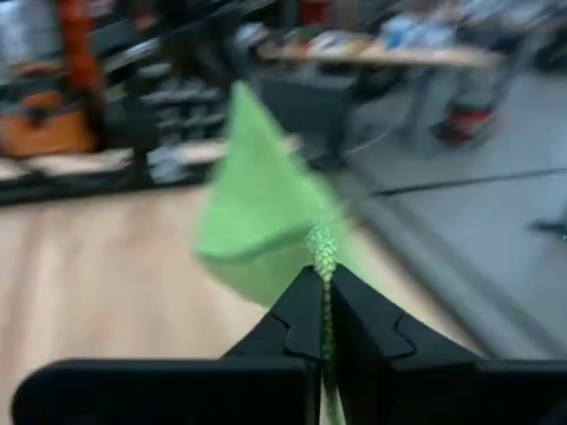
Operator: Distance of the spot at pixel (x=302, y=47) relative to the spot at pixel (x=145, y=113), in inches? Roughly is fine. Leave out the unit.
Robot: 77
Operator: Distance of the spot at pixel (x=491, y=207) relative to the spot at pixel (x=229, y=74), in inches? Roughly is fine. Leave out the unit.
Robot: 108
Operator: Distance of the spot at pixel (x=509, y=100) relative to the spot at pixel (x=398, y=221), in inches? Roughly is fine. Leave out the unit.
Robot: 142
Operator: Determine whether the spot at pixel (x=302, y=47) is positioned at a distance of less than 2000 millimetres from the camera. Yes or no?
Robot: no
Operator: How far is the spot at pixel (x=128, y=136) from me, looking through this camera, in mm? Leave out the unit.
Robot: 685
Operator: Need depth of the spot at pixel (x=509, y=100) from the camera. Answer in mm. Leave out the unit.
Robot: 4817
